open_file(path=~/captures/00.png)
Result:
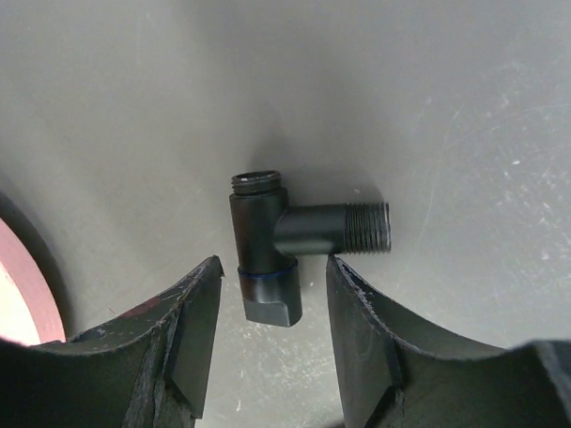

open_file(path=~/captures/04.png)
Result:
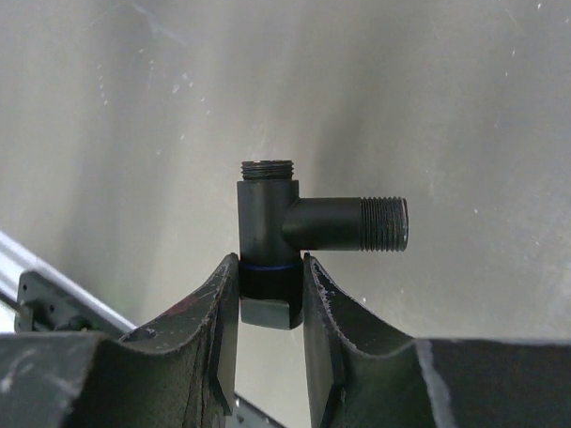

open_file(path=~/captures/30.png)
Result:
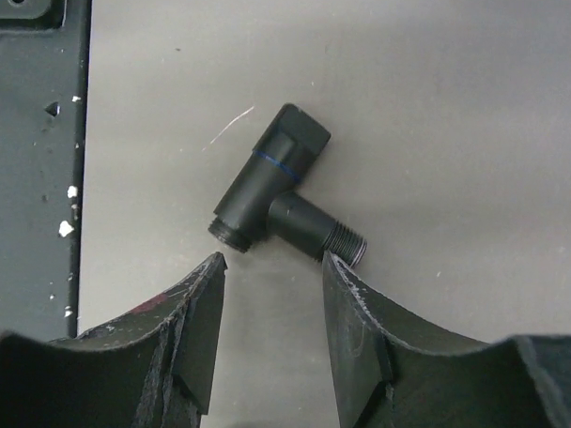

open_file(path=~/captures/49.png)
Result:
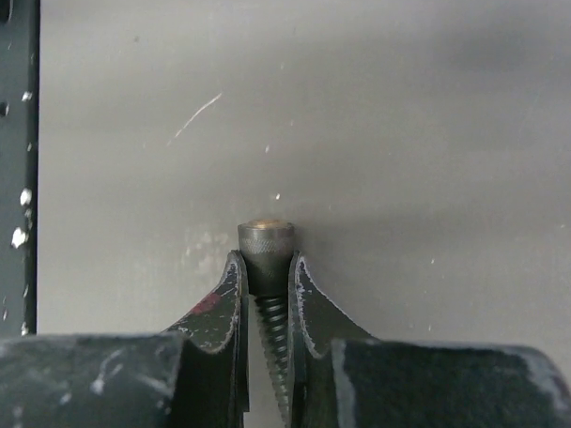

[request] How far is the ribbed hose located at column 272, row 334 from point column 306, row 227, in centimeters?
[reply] 4.6 centimeters
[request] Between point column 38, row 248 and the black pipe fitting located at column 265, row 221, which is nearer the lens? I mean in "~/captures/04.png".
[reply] the black pipe fitting located at column 265, row 221
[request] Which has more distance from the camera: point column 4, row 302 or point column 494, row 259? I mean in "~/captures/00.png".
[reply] point column 4, row 302
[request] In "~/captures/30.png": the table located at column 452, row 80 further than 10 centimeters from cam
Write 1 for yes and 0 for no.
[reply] 1
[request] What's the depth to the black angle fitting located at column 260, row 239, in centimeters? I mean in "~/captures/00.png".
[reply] 14.0 centimeters
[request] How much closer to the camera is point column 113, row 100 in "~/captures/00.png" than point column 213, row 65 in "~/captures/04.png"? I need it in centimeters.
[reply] 5.7 centimeters
